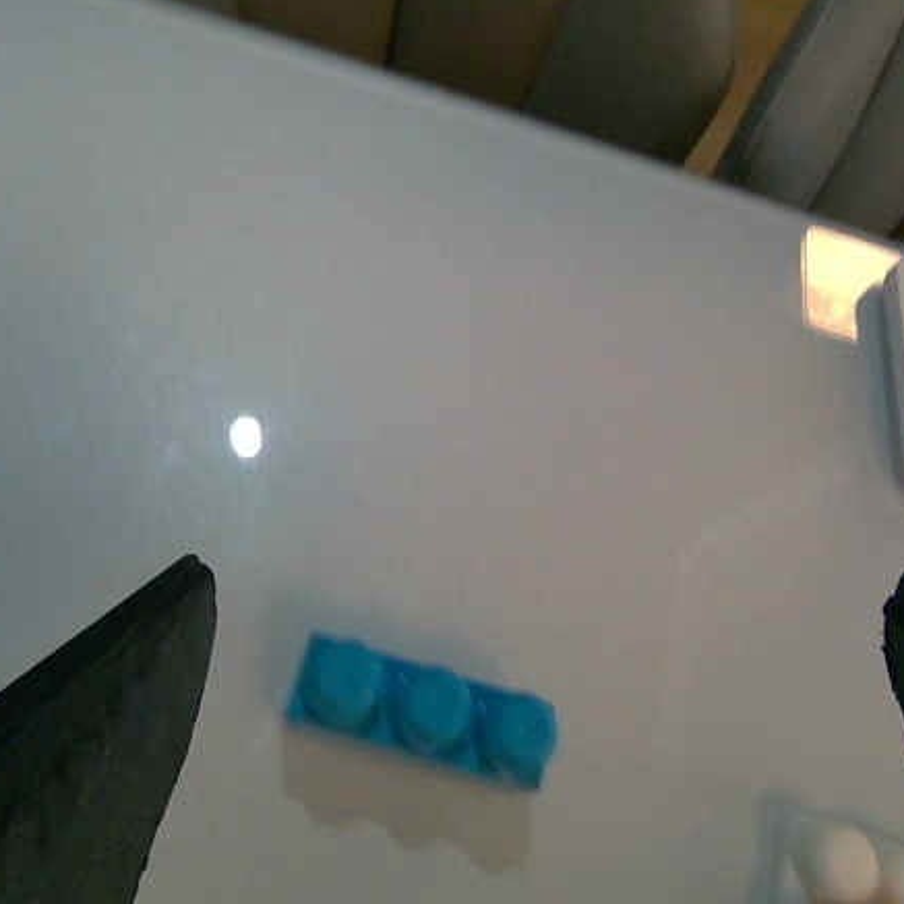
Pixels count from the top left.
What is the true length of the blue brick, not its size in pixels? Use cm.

10.8

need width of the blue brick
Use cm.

3.6

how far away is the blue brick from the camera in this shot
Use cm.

32.4

